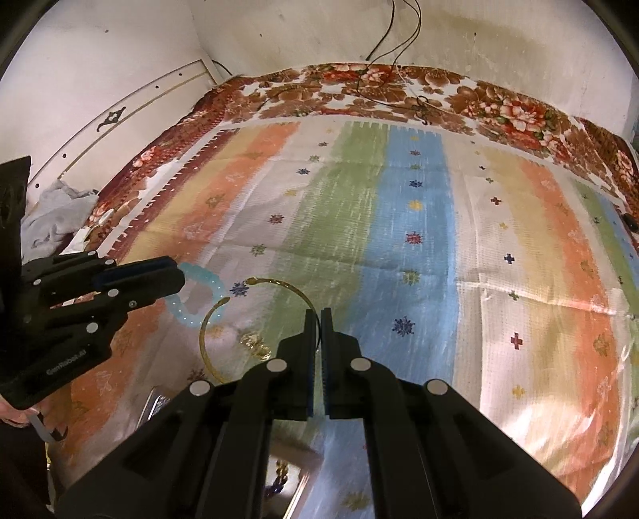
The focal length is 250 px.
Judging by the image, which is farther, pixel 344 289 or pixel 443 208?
pixel 443 208

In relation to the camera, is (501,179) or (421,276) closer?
(421,276)

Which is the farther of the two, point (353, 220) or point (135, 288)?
point (353, 220)

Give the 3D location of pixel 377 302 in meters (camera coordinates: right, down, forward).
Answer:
(0.061, 0.047, 0.251)

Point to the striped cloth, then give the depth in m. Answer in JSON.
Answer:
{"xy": [419, 240], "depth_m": 0.292}

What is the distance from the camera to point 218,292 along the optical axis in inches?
11.07

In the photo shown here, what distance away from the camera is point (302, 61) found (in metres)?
0.806

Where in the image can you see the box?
(292, 475)

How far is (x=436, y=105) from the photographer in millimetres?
579

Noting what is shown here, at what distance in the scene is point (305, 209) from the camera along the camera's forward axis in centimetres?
35.2

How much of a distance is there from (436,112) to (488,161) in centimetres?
26.5

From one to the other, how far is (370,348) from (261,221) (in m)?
0.231

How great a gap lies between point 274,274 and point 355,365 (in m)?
0.223

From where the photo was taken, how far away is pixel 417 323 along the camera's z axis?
0.229 m

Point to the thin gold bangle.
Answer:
[224,319]

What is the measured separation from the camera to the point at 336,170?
0.404 meters

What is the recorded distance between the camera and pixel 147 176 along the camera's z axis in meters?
0.528

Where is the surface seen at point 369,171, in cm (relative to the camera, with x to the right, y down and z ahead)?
(8.4, -14.7, 39.3)

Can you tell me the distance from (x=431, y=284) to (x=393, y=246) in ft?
0.223

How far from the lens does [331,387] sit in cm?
7.1
